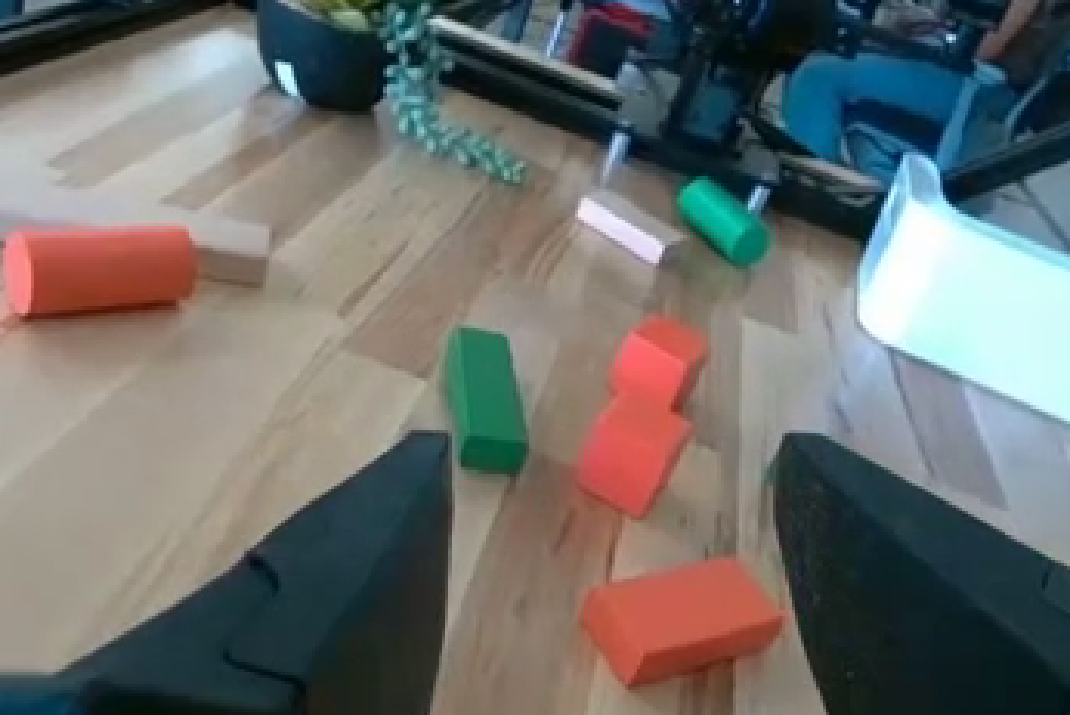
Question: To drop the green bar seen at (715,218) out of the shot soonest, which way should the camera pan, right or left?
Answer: Left

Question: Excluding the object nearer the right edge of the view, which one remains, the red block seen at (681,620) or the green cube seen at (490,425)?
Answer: The green cube

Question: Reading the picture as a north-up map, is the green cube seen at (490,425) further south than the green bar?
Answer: Yes

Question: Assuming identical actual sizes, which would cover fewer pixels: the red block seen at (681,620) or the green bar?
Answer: The green bar

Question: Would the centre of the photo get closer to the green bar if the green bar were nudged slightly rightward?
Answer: No

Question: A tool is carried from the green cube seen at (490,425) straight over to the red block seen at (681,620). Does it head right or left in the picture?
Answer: Right

